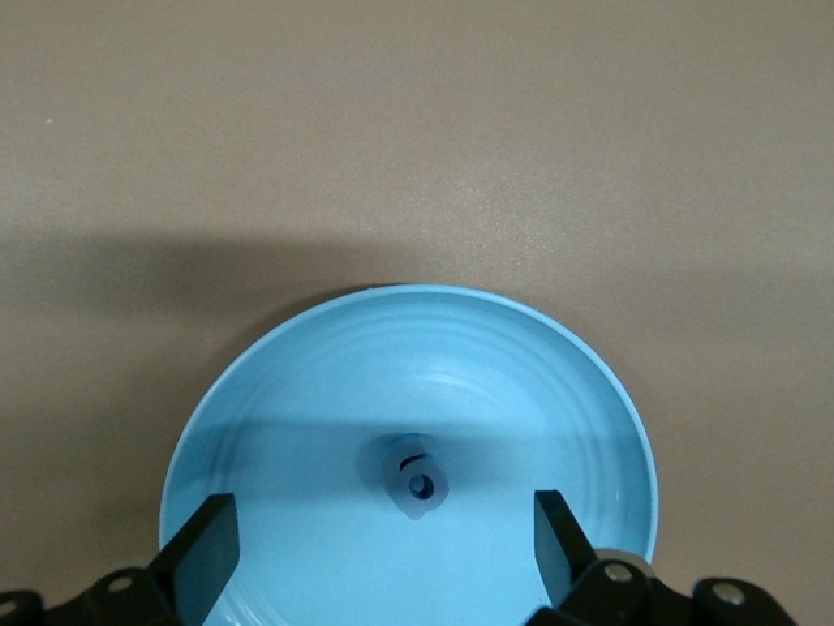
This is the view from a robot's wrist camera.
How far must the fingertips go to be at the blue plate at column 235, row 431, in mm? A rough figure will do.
73 mm

